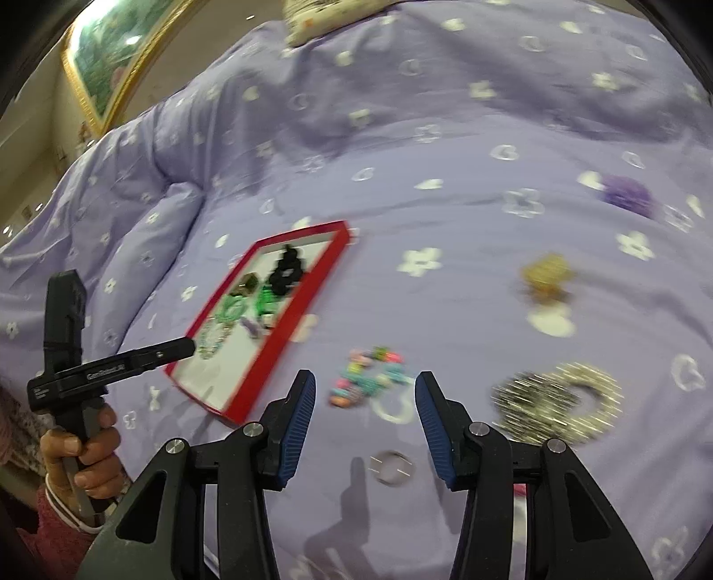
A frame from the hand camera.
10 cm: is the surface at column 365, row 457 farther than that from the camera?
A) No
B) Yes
B)
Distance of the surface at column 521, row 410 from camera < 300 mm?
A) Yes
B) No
A)
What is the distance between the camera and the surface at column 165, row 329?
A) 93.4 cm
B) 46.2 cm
B)
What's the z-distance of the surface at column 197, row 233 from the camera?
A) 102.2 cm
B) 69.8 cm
B)
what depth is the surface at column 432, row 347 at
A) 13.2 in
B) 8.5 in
B)
